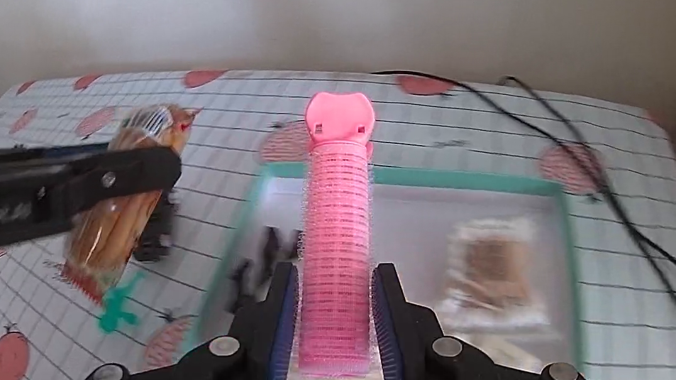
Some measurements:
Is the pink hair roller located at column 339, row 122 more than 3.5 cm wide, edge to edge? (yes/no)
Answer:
No
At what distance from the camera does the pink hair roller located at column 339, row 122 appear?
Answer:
The camera is 5.8 in from the pink hair roller located at column 339, row 122.
